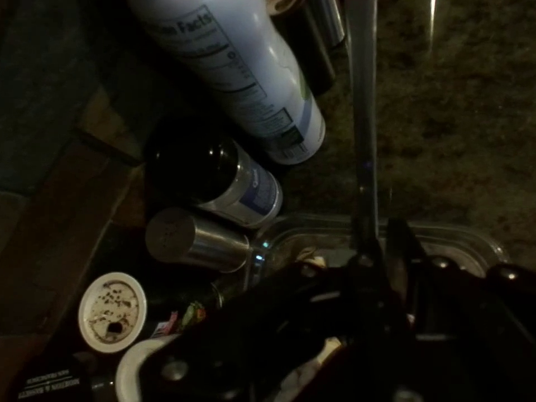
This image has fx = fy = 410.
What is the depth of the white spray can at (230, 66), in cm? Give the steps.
True span ≈ 4.6 cm
Edge pixels: (207, 90), (273, 24)
Span in the image = √((273 - 207)² + (90 - 24)²) = 93 px
Depth = focal length × true span / span in the image = 410 × 4.6 / 93 = 20.3 cm
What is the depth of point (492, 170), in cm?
27.4
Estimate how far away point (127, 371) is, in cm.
20.3
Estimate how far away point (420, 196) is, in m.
0.282
